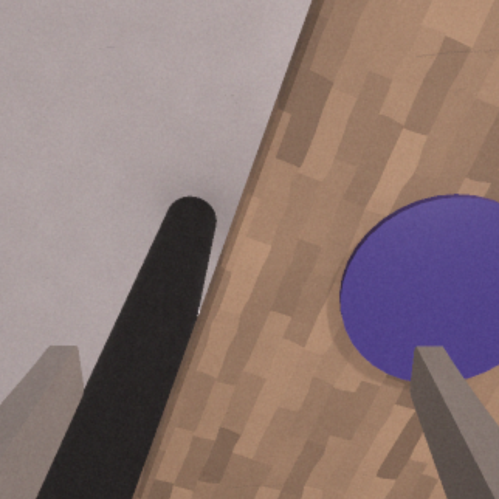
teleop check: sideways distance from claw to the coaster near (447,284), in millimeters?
Approximately 79 mm right.

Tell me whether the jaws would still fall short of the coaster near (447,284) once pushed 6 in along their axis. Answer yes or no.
no

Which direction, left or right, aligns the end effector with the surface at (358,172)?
Right, as far as I can tell.

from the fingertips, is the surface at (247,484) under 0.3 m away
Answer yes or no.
yes

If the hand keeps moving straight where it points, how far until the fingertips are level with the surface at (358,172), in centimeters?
Roughly 10.7 cm ahead of the tips.

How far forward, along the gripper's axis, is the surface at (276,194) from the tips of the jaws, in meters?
Roughly 0.106 m.

